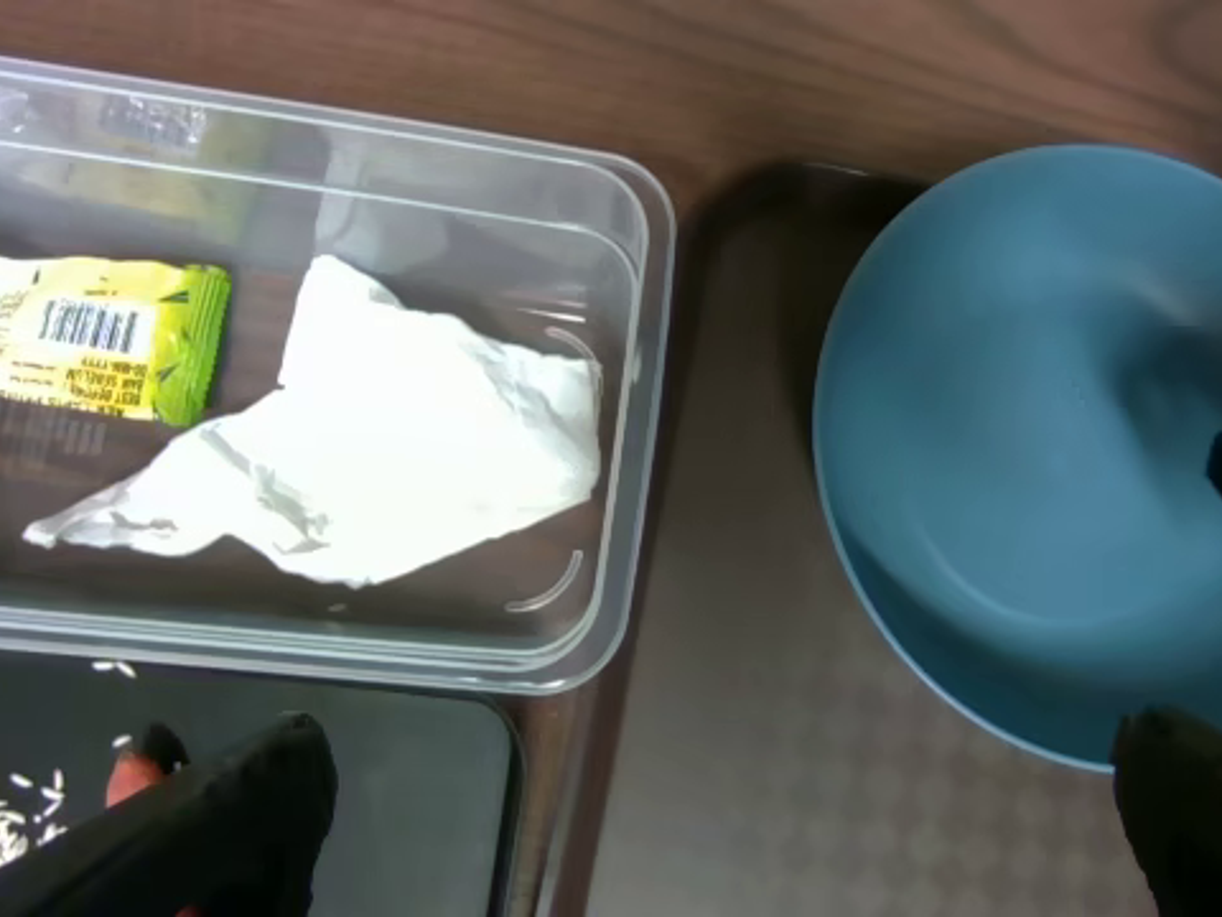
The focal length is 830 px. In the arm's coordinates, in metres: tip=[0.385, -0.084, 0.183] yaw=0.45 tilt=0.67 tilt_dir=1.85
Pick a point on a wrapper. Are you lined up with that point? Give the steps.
Wrapper: at (82, 337)
Going straight down, the gripper lands at: (647, 672)
Error right in the picture ≈ -0.179 m
Error up in the picture ≈ 0.102 m
Picture right, in the arm's axes = (cos(yaw), sin(yaw)) = (cos(0.45), sin(0.45)) = (0.900, 0.435)
Picture up, in the arm's axes = (-sin(yaw), cos(yaw)) = (-0.435, 0.900)
Move = error right × picture right + error up × picture up = -0.179 × (0.900, 0.435) + 0.102 × (-0.435, 0.900) = (-0.205, 0.014) m
Target = tip + move = (0.385, -0.084) + (-0.205, 0.014) = (0.180, -0.070) m
Distance to move = √((-0.205)² + 0.014²) = 0.205 m
Lined up (within 0.02 m)? 0.205 ≥ 0.02, so no
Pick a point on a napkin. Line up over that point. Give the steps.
Napkin: at (390, 419)
Going straight down, the gripper lands at: (647, 672)
Error right in the picture ≈ -0.085 m
Error up in the picture ≈ 0.080 m
Picture right, in the arm's axes = (cos(yaw), sin(yaw)) = (cos(0.45), sin(0.45)) = (0.900, 0.435)
Picture up, in the arm's axes = (-sin(yaw), cos(yaw)) = (-0.435, 0.900)
Move = error right × picture right + error up × picture up = -0.085 × (0.900, 0.435) + 0.080 × (-0.435, 0.900) = (-0.111, 0.035) m
Target = tip + move = (0.385, -0.084) + (-0.111, 0.035) = (0.274, -0.049) m
Distance to move = √((-0.111)² + 0.035²) = 0.116 m
Lined up before moving (within 0.02 m)? 0.116 ≥ 0.02, so no
